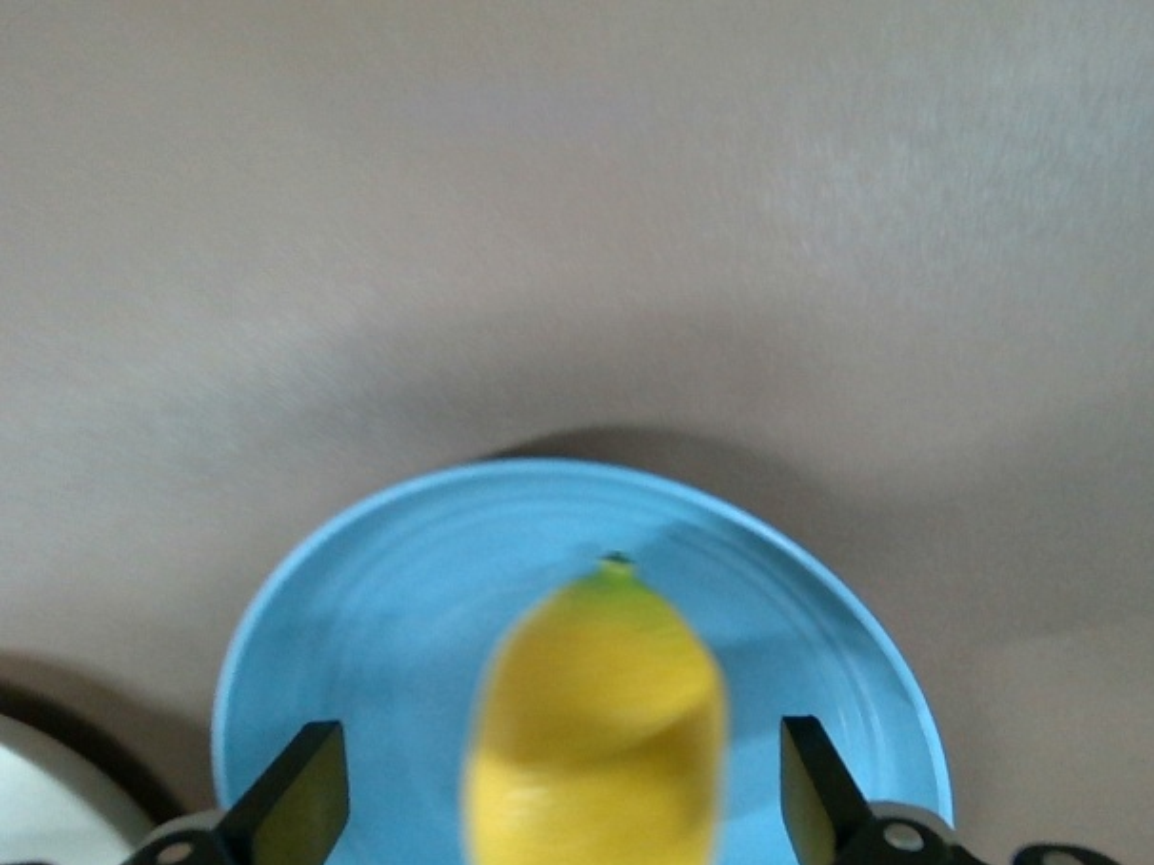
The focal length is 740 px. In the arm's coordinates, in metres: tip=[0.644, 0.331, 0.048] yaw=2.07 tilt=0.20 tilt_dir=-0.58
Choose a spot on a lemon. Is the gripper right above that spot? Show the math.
Lemon: at (600, 744)
Spot straight below the gripper: (565, 728)
Error right in the picture ≈ 0.008 m
Error up in the picture ≈ -0.001 m
Picture right, in the arm's axes = (cos(yaw), sin(yaw)) = (cos(2.07), sin(2.07)) = (-0.479, 0.878)
Picture up, in the arm's axes = (-sin(yaw), cos(yaw)) = (-0.878, -0.479)
Move = error right × picture right + error up × picture up = 0.008 × (-0.479, 0.878) + (-0.001) × (-0.878, -0.479) = (-0.003, 0.008) m
Target = tip + move = (0.644, 0.331) + (-0.003, 0.008) = (0.641, 0.339) m
Distance to move = √((-0.003)² + 0.008²) = 0.009 m
Lined up (within 0.02 m)? 0.009 < 0.02, so yes
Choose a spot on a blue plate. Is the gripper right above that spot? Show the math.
Blue plate: at (381, 627)
Spot straight below the gripper: (565, 728)
Error right in the picture ≈ -0.066 m
Error up in the picture ≈ 0.000 m
Picture right, in the arm's axes = (cos(yaw), sin(yaw)) = (cos(2.07), sin(2.07)) = (-0.479, 0.878)
Picture up, in the arm's axes = (-sin(yaw), cos(yaw)) = (-0.878, -0.479)
Move = error right × picture right + error up × picture up = -0.066 × (-0.479, 0.878) + 0.000 × (-0.878, -0.479) = (0.032, -0.058) m
Target = tip + move = (0.644, 0.331) + (0.032, -0.058) = (0.676, 0.273) m
Distance to move = √(0.032² + (-0.058)²) = 0.066 m
Lined up (within 0.02 m)? 0.066 ≥ 0.02, so no
